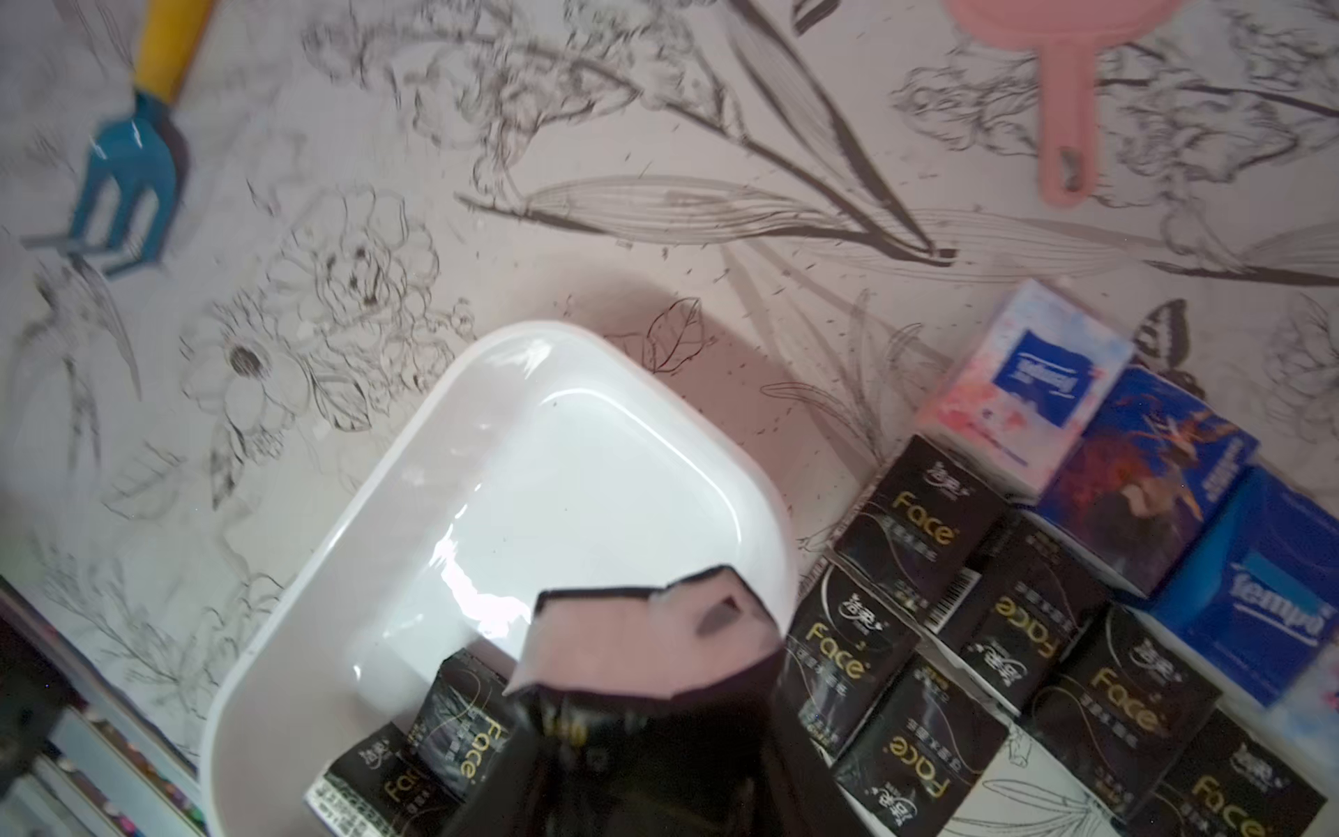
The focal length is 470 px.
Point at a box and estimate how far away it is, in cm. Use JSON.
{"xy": [1141, 486], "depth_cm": 19.1}
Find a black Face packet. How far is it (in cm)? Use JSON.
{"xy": [848, 640], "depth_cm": 20.5}
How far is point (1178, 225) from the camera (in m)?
0.227
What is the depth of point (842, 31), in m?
0.258
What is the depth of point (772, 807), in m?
0.064
